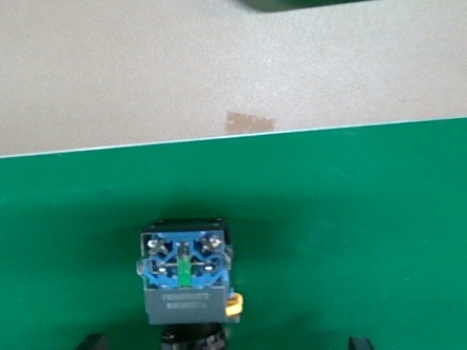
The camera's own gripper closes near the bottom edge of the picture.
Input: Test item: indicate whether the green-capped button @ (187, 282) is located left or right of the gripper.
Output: Left.
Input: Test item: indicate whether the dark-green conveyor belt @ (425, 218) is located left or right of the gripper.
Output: Right.
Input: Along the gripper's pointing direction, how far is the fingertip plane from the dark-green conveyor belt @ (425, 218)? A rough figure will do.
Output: 3 cm.
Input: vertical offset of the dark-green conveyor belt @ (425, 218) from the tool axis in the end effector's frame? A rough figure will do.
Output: Up by 5 cm.
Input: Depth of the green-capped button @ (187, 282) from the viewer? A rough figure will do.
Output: 16 cm.
